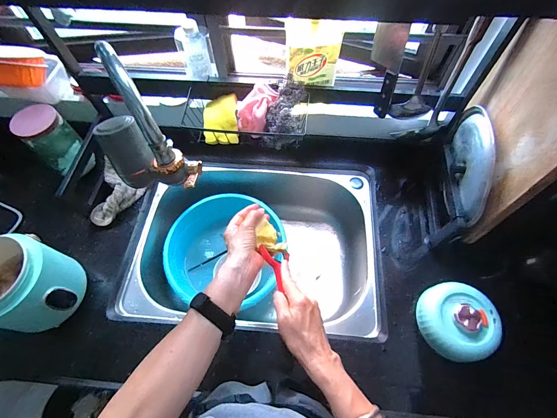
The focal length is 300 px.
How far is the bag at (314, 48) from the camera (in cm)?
57.5
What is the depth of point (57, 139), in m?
0.65
